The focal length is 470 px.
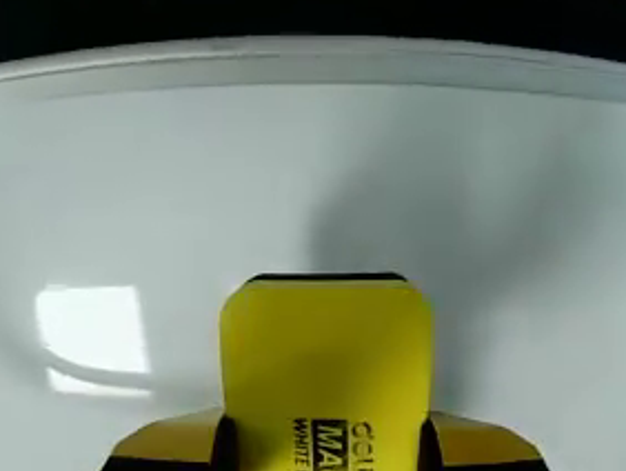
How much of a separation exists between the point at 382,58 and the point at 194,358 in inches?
5.14

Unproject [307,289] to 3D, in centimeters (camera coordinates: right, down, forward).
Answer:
(-0.1, 1.1, 9.7)

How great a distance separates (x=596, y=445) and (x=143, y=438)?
0.212 metres

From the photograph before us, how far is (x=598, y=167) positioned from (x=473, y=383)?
0.336 ft

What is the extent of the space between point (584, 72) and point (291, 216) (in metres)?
0.132

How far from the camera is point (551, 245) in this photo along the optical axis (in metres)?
0.169

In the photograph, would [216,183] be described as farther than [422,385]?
Yes

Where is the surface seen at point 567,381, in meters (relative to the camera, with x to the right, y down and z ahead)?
(0.112, 0.066, 0.179)

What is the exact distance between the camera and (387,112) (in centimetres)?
16.0

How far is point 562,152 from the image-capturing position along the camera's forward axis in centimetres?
16.4

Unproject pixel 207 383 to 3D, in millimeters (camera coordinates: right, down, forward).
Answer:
(-41, 57, 172)

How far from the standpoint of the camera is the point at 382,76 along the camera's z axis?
0.158 metres

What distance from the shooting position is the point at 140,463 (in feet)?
0.248

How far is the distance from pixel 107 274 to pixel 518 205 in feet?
0.517

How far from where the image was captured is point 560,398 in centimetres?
18.0

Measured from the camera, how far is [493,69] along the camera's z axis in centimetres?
15.8

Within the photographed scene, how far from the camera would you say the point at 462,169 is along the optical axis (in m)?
0.164

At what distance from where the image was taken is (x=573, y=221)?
168 millimetres

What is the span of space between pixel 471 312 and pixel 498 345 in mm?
20

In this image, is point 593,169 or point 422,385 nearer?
point 422,385

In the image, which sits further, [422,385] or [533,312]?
[533,312]
